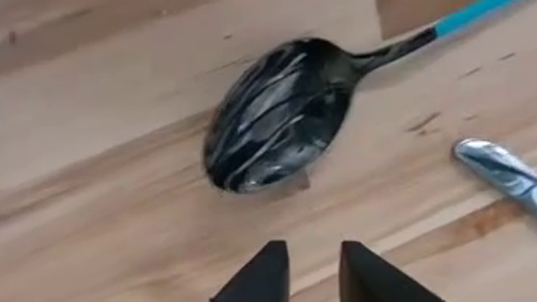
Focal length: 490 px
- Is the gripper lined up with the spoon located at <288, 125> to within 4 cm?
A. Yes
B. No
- A
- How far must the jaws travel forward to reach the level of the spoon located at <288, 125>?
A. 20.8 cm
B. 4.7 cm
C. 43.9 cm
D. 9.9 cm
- B
